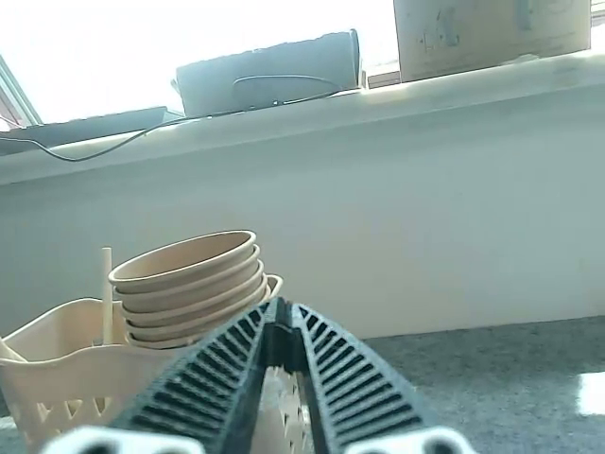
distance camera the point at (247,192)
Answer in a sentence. The point at (247,192) sits about 19.1 inches away.
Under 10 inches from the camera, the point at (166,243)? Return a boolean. False
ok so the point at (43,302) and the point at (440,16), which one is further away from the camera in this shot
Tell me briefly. Looks like the point at (43,302).
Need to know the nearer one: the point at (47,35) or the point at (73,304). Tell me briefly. The point at (73,304), I think.
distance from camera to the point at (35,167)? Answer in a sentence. The depth is 18.7 inches.
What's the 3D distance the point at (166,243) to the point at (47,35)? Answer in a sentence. The distance is about 23.7 inches.
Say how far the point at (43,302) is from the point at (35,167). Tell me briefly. approx 7.3 inches
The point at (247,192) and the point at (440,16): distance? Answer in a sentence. It's about 11.0 inches.
